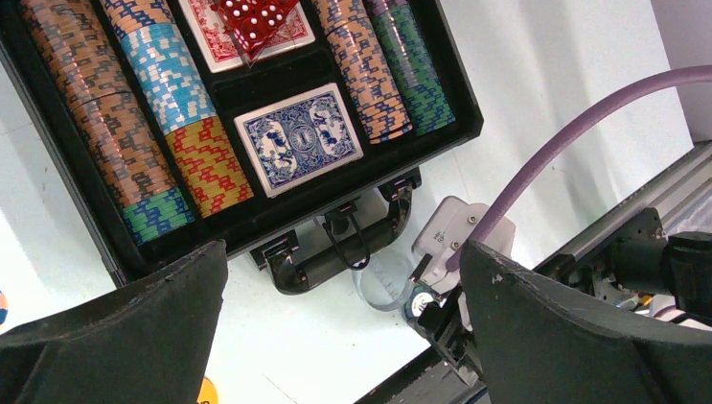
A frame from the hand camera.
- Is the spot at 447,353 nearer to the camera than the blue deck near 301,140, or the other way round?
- The spot at 447,353
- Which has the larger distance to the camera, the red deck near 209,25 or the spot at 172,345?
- The red deck near 209,25
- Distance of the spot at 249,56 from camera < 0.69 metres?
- Yes
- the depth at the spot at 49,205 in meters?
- 0.271 metres
